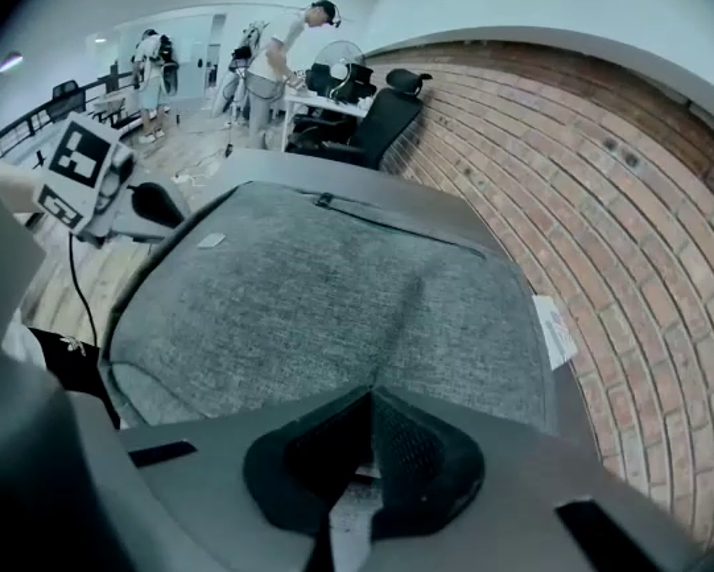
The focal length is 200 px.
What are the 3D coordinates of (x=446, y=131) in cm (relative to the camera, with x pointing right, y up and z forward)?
(42.3, 75.7, 77.7)

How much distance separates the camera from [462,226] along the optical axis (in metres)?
0.531

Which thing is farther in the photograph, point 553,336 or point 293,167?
point 293,167

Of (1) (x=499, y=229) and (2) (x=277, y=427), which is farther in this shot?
(1) (x=499, y=229)

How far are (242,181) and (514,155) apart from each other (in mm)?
796

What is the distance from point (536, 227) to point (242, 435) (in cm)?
71.1

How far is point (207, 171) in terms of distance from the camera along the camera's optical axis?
153.1 centimetres

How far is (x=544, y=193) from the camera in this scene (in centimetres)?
40.5

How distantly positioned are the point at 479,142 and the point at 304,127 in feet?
4.560

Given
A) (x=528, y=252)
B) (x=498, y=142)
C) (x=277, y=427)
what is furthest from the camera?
(x=498, y=142)

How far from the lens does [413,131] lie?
3.421 ft

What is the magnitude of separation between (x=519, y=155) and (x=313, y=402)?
2.681ft

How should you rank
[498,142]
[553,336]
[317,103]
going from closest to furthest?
[553,336]
[498,142]
[317,103]

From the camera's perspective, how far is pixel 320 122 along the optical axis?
4.170 feet

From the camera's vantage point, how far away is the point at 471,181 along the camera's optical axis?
2.181 feet

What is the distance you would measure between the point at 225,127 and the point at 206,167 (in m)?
1.423

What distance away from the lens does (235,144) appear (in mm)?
1942

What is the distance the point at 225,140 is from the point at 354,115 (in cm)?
180.4

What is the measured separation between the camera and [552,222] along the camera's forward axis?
393 mm

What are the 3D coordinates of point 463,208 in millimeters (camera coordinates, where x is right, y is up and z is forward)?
(377, 280, 631)

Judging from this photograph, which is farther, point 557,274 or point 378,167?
point 378,167

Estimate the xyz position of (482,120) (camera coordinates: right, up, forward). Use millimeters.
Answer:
(489, 669, 579)

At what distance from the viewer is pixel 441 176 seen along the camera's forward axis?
32.70 inches
